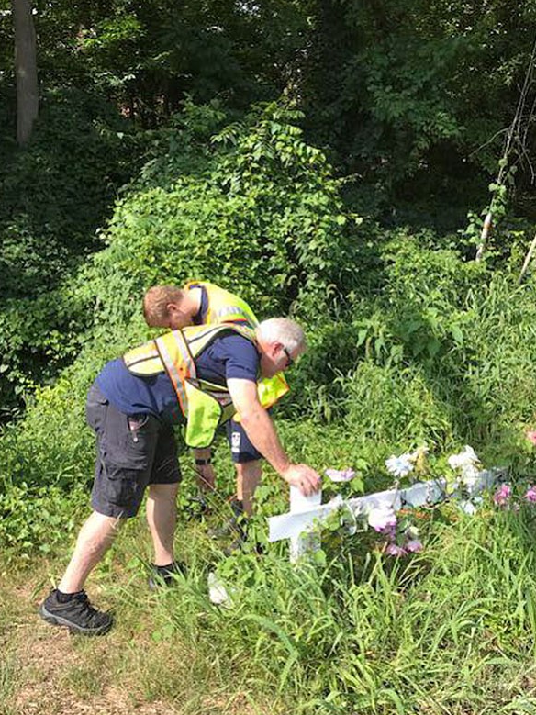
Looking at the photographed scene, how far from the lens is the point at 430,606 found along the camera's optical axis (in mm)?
2619

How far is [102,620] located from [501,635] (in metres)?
1.62

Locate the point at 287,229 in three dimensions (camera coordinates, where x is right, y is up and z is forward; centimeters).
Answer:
(19, 119, 649)

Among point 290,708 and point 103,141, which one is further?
point 103,141

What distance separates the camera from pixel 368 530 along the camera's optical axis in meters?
2.92

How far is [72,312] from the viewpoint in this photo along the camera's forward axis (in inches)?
295

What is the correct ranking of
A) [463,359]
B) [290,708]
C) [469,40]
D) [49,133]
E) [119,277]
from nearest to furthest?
[290,708] → [463,359] → [119,277] → [469,40] → [49,133]

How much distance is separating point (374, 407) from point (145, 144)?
6639 mm

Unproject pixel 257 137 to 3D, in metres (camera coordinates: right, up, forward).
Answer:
(-0.10, 2.17, 6.87)

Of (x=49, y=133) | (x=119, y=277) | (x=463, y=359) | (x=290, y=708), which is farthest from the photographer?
(x=49, y=133)

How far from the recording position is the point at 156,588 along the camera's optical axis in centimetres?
300

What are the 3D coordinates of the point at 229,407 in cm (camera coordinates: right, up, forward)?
(-16, -21, 296)

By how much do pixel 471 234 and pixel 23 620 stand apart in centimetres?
605

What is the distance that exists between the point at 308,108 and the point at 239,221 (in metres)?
3.90

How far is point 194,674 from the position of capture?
8.42ft

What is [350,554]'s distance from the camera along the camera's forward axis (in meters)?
2.73

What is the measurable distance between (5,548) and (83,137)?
755cm

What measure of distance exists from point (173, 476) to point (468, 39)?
708cm

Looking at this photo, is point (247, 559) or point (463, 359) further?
point (463, 359)

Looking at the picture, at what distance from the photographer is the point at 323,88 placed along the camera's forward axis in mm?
9725

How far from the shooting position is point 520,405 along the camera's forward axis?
4.80m

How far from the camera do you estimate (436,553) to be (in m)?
2.89

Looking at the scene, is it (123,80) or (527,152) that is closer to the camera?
(527,152)
